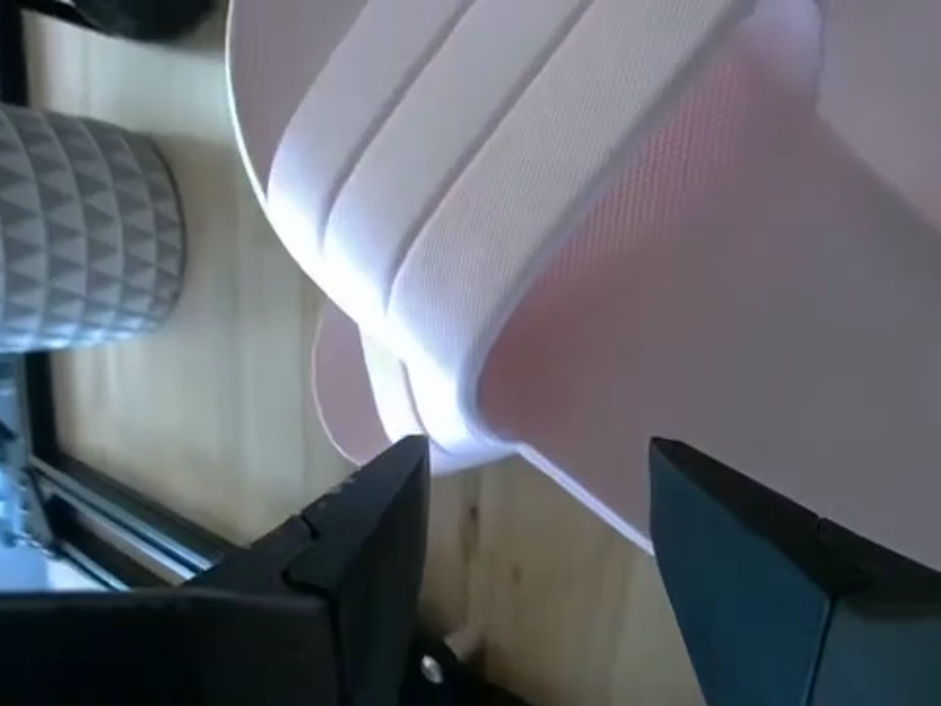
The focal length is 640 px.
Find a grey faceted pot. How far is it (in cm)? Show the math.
Position in the image: (36, 228)
Edge pixels: (19, 109), (27, 350)
Size in the image = √((27 - 19)² + (350 - 109)²) = 241 px
Actual size ≈ 11.6 cm
Depth = focal length · actual size / size in the image = 640 · 11.6 / 241 = 30.8 cm
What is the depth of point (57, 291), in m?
0.305
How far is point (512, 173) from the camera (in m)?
0.107
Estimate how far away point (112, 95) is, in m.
0.373
